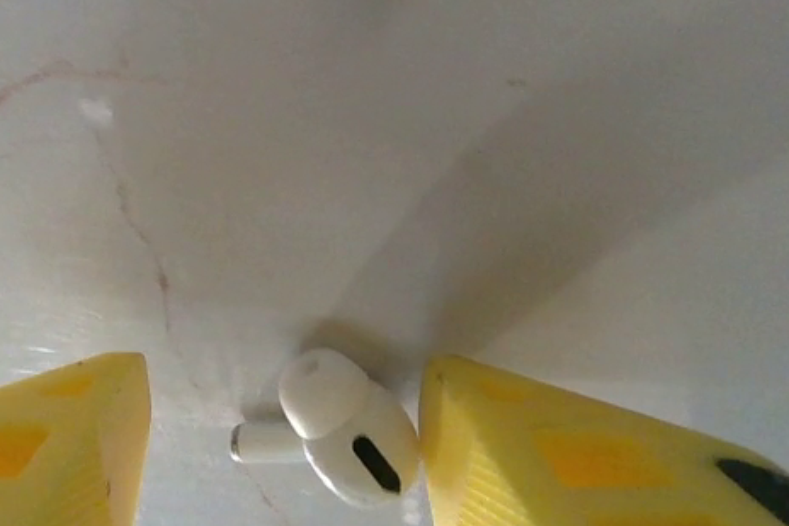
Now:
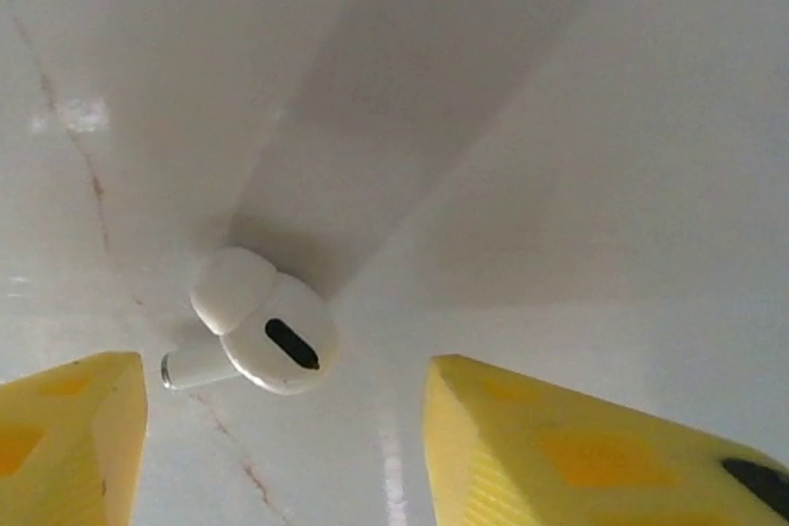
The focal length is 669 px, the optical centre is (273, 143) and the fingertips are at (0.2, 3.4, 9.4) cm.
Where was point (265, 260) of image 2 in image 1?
[357, 366]
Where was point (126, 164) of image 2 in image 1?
[195, 264]
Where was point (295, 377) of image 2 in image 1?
[372, 494]
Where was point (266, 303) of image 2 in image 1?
[356, 418]
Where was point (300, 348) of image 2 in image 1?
[384, 469]
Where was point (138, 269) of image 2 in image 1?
[200, 356]
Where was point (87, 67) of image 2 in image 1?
[163, 177]
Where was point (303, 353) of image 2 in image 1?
[386, 475]
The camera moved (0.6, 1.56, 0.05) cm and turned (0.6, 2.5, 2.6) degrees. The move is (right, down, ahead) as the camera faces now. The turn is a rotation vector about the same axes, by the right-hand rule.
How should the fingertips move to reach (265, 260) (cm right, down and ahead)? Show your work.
Match in image 1: (357, 366)
Lens distortion: small
Corrected for the turn = (357, 366) rotated by (-0.6, -2.5, -2.6) degrees = (338, 369)
Parallax in y = 369 - 260 = 109 px
Pixels from centre = 369 - 143 = 226 px
Depth = (focal length * move down - pixels from centre * move ahead) / parallax = (669 * 1.56 - 226 * 0.05) / 109 = (1043.64 - 11.3) / 109 = 1032.34 / 109 = 9.5 cm
Right of the camera = (x - centre x) * depth / focal length = (265 - 273) * 9.5 / 669 = -0.1 cm
Down from the camera = (y - centre y) * depth / focal length = (260 - 143) * 9.5 / 669 = 1.7 cm
Offset = (right, down, depth) - fingertips = (-0.1, 1.7, 9.5) - (0.2, 3.4, 9.4) = (-0.3, -1.7, 0.1) cm
If I closed now, would that point be between the fingertips? maybe
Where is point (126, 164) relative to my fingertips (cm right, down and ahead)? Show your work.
Match in image 1: (195, 264)
Lens distortion: small
Corrected for the turn = (195, 264) rotated by (-0.6, -2.5, -2.6) degrees = (171, 276)
Parallax in y = 276 - 164 = 112 px
Pixels from centre = 276 - 143 = 133 px
Depth = (focal length * move down - pixels from centre * move ahead) / parallax = (669 * 1.56 - 133 * 0.05) / 112 = (1043.64 - 6.65) / 112 = 1036.99 / 112 = 9.3 cm
Right of the camera = (x - centre x) * depth / focal length = (126 - 273) * 9.3 / 669 = -2.0 cm
Down from the camera = (y - centre y) * depth / focal length = (164 - 143) * 9.3 / 669 = 0.3 cm
Offset = (right, down, depth) - fingertips = (-2.0, 0.3, 9.3) - (0.2, 3.4, 9.4) = (-2.2, -3.1, -0.1) cm
If I closed now, would that point be between the fingertips? no
